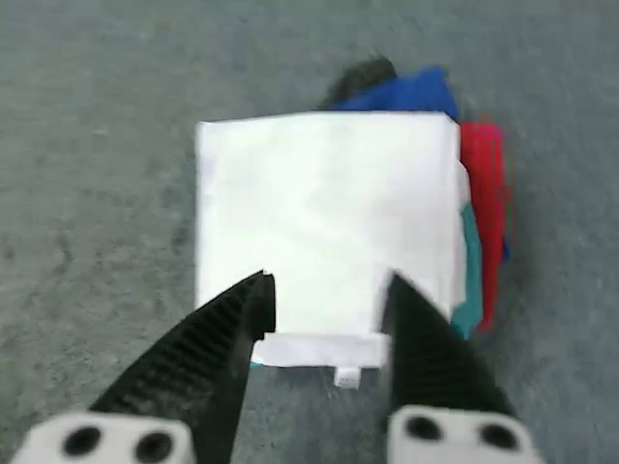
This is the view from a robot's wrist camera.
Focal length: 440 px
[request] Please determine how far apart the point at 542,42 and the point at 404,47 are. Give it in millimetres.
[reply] 120 mm
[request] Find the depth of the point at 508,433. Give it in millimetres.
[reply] 76 mm
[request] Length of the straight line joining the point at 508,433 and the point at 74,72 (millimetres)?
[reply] 415 mm
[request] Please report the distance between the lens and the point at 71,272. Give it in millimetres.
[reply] 337 mm
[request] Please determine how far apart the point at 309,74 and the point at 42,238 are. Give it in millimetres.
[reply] 253 mm
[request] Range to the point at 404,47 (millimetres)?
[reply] 383 mm
